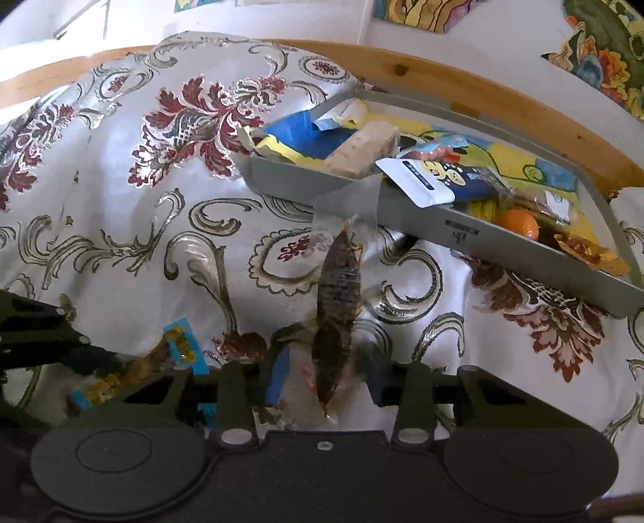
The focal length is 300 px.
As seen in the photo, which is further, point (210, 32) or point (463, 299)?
point (210, 32)

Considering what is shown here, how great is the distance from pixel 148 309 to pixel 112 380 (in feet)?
0.18

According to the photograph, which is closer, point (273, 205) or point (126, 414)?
point (126, 414)

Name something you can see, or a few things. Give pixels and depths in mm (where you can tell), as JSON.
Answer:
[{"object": "white-and-navy sachet", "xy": [435, 179], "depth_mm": 176}, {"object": "orange-yellow wrapper", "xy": [592, 251]}, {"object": "blue wrapper", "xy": [310, 136], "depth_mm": 274}, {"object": "dark brown snack", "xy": [336, 309], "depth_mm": 137}, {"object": "pale bar", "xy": [366, 151], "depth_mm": 233}, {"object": "grey tray", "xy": [523, 257], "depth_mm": 172}]

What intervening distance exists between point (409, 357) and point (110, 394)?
167 mm

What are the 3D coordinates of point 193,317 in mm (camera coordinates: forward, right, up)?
(174, -82, -25)

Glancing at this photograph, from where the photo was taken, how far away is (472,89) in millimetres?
320

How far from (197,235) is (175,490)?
16.6 centimetres

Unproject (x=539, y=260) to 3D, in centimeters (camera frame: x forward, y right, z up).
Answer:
(16.6, 14.5, 1.2)

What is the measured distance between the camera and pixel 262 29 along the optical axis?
0.44m

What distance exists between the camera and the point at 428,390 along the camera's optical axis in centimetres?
7.4

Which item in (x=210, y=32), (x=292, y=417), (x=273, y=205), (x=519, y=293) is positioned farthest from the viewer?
(x=210, y=32)

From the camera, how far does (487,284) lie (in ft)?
0.59

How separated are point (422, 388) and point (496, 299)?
126 mm

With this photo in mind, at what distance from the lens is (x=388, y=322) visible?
0.14m

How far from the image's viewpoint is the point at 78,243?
17.2 centimetres

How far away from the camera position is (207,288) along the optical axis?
17.0 cm

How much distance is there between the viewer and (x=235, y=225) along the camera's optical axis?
0.648 ft
